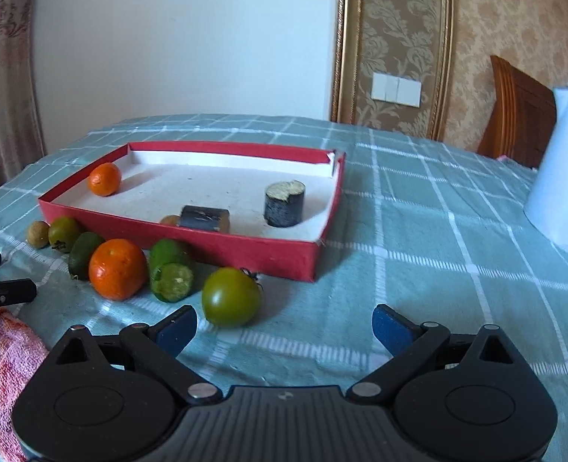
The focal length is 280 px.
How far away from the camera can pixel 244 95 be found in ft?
2.817

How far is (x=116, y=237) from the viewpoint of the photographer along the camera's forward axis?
0.684 feet

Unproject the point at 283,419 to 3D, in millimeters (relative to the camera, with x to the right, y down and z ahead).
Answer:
(0, 37, 46)

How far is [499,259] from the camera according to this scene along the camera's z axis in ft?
0.721

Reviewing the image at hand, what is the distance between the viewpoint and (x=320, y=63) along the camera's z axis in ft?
2.630

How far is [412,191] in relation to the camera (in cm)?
33.1

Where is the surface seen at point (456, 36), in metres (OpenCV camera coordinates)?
(0.605, -0.699, 0.663)

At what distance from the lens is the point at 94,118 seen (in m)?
0.857

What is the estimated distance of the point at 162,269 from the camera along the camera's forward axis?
15.9 cm

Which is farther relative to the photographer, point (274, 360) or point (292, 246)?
point (292, 246)

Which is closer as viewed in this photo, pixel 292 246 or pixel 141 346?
pixel 141 346

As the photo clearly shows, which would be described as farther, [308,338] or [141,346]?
[308,338]

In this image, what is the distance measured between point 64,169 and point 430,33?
41.86 inches

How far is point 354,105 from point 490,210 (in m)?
0.616

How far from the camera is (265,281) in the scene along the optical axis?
19.2 cm

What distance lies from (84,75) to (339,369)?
1.223m

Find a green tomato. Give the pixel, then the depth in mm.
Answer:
(231, 297), 147 mm

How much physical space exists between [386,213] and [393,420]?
25.7 cm
